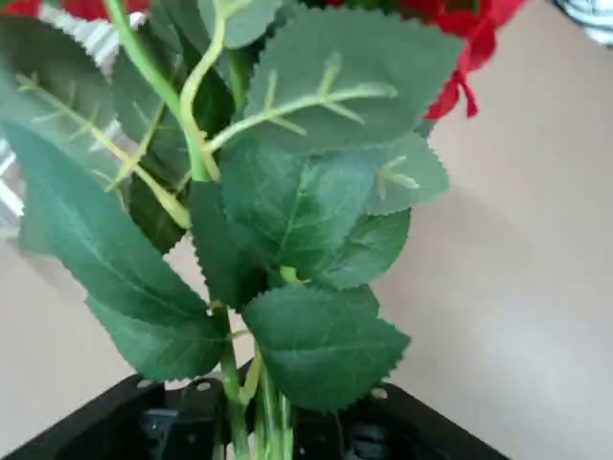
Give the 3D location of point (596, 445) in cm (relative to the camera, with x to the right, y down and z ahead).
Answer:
(28.0, 20.4, 36.1)

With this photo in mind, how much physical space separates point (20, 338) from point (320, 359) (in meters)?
0.506

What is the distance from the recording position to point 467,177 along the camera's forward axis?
1.256 feet

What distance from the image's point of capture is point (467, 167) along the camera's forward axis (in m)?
0.383

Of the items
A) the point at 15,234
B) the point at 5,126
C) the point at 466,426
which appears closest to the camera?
the point at 5,126

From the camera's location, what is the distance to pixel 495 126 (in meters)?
0.381

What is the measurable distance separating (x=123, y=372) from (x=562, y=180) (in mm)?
514

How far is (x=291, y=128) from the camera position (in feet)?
0.242

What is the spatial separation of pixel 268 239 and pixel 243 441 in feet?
0.167

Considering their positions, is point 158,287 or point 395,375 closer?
point 158,287

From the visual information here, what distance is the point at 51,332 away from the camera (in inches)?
16.91

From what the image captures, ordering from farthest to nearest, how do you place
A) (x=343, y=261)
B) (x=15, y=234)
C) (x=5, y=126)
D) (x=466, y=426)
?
(x=15, y=234)
(x=466, y=426)
(x=343, y=261)
(x=5, y=126)

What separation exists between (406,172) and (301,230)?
0.032 meters

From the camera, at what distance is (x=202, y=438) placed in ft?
0.261

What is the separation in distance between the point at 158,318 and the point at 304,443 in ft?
0.134

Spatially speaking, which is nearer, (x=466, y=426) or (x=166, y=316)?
(x=166, y=316)

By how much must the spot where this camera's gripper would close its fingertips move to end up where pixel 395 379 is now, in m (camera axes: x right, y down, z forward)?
(0.098, 0.099, 0.229)

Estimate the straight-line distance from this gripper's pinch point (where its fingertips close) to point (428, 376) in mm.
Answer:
277

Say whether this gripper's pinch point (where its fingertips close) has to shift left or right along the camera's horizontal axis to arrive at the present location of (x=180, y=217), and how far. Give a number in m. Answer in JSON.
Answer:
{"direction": "left", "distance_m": 0.023}

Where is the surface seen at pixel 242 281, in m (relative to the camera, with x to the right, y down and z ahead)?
(-0.015, 0.010, 0.085)

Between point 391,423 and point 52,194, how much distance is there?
0.300ft

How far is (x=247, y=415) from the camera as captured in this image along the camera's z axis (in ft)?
0.317

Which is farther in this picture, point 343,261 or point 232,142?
point 343,261

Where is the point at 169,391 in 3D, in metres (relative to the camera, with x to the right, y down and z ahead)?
(-0.039, 0.044, 0.105)

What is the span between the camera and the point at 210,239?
0.079 metres

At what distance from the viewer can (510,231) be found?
1.235 ft

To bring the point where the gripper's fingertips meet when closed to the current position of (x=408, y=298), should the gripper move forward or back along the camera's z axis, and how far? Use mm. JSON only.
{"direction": "forward", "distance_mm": 230}
